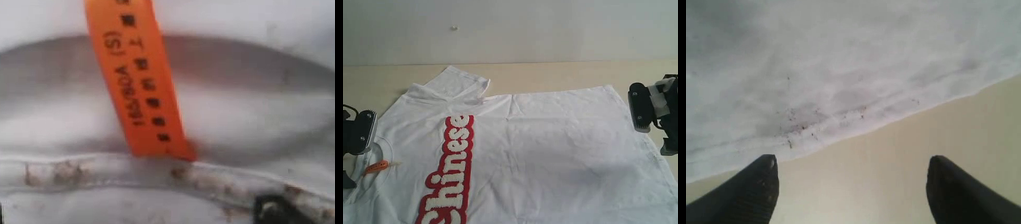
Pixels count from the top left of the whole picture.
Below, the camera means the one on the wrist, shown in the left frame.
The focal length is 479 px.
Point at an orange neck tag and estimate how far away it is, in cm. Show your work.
Position in the image: (138, 72)
Edges: (104, 74), (167, 56)
Apparent size = √((167 - 104)² + (74 - 56)²) = 66 px
Real size ≈ 1.5 cm
Depth = focal length × real size / apparent size = 479 × 1.5 / 66 = 10.9 cm
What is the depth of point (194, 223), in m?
0.13
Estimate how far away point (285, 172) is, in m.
0.12
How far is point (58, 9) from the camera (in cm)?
10.9
